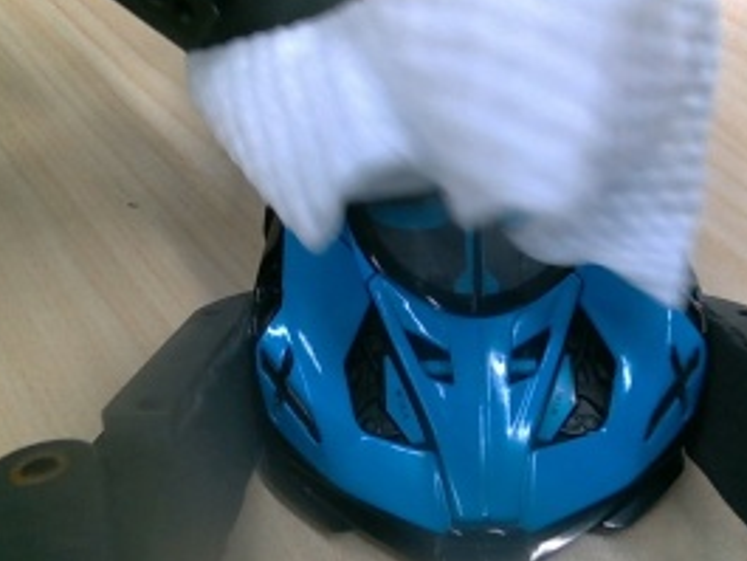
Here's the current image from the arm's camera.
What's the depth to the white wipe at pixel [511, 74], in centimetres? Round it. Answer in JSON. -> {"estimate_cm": 7}
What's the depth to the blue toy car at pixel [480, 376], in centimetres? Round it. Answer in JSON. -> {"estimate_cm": 8}
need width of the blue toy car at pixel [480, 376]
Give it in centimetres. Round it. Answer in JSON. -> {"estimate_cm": 4}
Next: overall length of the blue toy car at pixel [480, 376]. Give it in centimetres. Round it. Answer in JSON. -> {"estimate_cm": 6}
